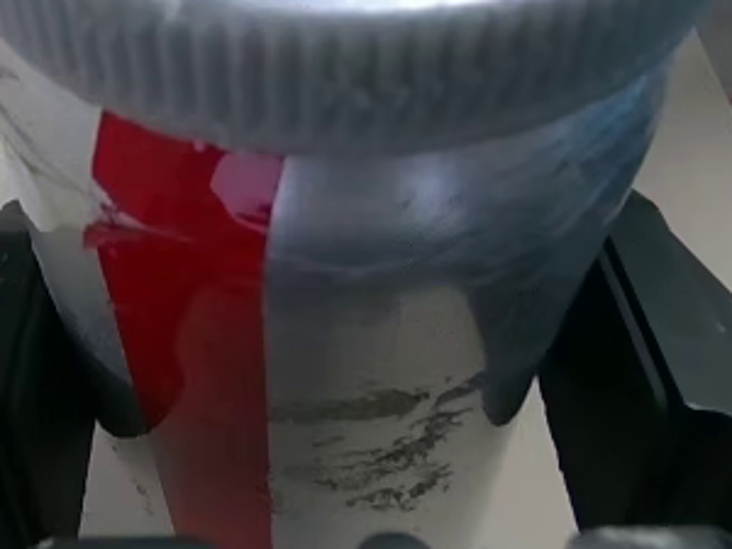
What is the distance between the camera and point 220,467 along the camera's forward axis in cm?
9.7

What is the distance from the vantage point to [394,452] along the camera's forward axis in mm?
97

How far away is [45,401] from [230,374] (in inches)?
0.87

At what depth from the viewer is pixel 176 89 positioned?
0.058 meters

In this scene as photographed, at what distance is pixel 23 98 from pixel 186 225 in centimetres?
1.6

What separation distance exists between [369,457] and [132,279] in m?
0.032

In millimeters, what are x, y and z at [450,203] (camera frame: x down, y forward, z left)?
(-5, 68, -6)

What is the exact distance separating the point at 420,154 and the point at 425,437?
0.041m

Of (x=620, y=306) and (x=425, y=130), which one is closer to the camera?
(x=425, y=130)

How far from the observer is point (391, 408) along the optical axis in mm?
89

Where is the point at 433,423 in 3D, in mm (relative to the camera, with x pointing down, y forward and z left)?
(14, 95, -6)

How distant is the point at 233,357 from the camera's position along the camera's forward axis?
8.1 cm

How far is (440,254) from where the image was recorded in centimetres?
7.2

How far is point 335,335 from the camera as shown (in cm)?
7.8

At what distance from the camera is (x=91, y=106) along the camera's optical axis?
0.211 ft

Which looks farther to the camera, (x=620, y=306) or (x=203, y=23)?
(x=620, y=306)

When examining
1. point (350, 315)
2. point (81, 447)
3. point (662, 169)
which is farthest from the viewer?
point (662, 169)

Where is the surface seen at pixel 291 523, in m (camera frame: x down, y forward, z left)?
(0.026, 0.106, 0.008)

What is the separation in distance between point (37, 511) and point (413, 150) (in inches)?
2.14

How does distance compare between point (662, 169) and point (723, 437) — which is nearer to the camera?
point (723, 437)

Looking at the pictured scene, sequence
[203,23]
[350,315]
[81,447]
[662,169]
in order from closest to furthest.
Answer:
[203,23] < [350,315] < [81,447] < [662,169]

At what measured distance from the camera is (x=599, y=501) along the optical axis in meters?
0.104

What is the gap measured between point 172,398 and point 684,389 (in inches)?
1.77
